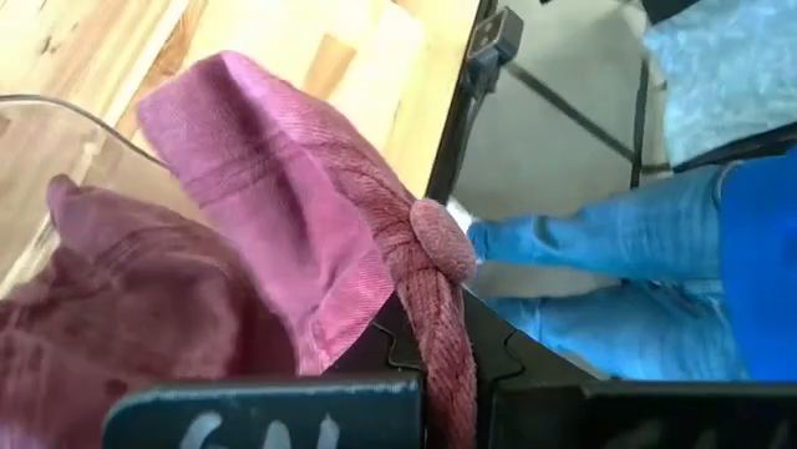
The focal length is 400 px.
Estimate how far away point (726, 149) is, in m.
1.911
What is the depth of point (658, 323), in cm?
77.1
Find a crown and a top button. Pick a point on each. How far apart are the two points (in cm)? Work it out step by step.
Crown: at (445, 327), depth ≈ 7.3 cm
Top button: at (443, 237), depth ≈ 9.1 cm
Gap across the image ≈ 1.6 cm
Depth gap = 9.1 - 7.3 = 1.8 cm
Straight-line distance = sqrt(gap across the image^2 + depth gap^2) = sqrt(1.6^2 + 1.8^2) = 2.4 cm
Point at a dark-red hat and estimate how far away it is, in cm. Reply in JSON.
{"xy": [287, 187], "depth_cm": 13.4}
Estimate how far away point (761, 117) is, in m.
1.820
